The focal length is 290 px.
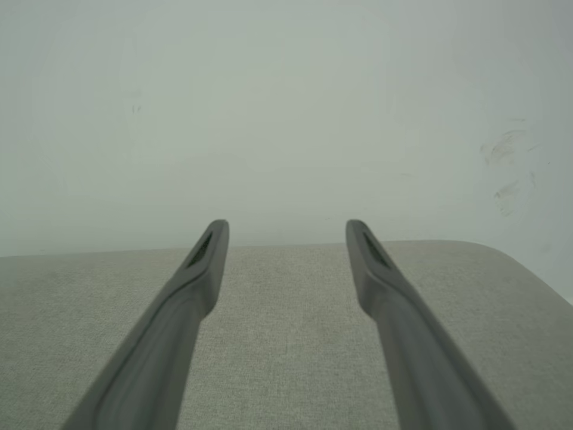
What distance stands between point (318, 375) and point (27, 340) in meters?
0.329

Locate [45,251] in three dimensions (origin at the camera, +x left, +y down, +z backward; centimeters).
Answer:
(65.0, 9.9, -76.2)

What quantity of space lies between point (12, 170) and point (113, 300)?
22.81 inches

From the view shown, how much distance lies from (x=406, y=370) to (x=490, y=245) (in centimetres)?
73.2

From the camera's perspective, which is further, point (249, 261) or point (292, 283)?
point (249, 261)

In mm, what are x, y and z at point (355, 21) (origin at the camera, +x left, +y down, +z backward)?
(-124, -347, -515)

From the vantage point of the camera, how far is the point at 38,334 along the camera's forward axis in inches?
12.86

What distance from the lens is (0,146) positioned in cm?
65.9

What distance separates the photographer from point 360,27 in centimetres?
51.7

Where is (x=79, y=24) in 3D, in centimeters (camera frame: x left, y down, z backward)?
(40.9, -37.7, -54.9)

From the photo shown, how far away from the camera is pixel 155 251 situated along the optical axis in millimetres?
533

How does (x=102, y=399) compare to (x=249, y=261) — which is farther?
(x=249, y=261)

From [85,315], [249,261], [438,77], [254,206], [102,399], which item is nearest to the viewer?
[102,399]

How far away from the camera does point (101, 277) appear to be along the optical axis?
1.450 feet

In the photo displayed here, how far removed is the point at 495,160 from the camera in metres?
0.584

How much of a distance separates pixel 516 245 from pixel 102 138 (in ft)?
3.140

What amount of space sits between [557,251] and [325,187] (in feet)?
1.812

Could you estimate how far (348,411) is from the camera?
0.228 metres

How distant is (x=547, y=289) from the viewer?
14.13 inches

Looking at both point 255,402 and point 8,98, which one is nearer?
point 255,402

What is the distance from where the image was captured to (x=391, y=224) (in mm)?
653

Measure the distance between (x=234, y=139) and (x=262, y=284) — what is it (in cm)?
34.4

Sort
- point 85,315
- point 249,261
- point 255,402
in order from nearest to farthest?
point 255,402 < point 85,315 < point 249,261
